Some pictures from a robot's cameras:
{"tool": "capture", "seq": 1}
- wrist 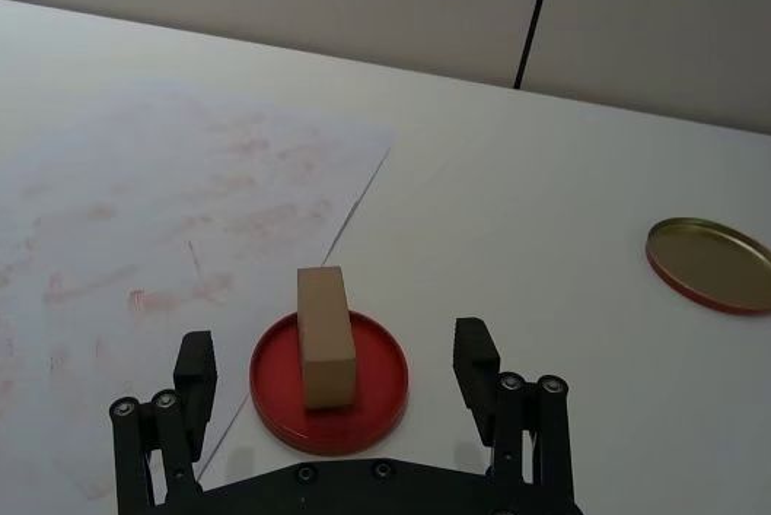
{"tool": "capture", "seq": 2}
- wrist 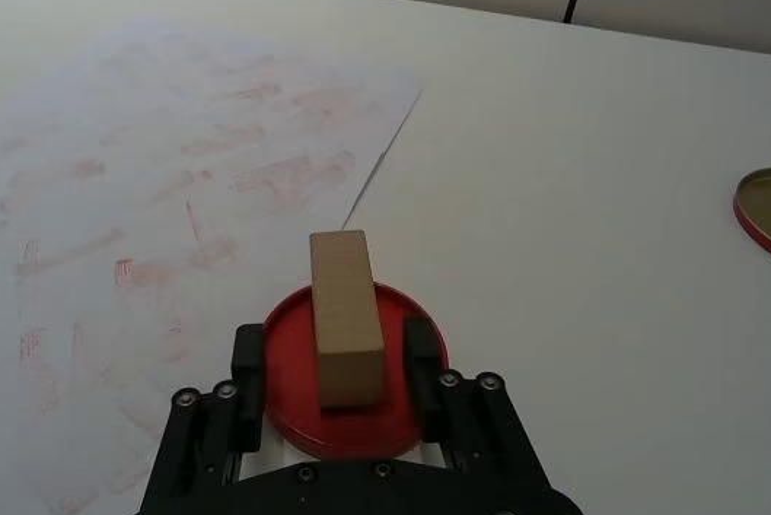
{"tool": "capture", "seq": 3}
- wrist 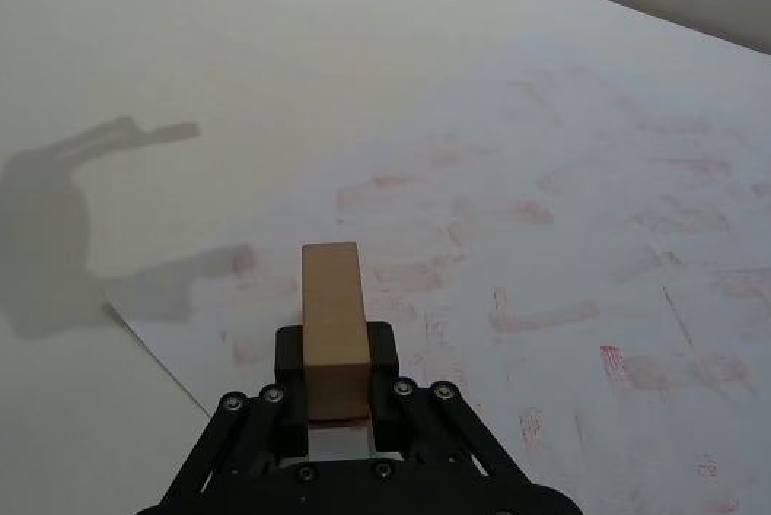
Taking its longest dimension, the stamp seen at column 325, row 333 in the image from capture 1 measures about 5.3 cm.
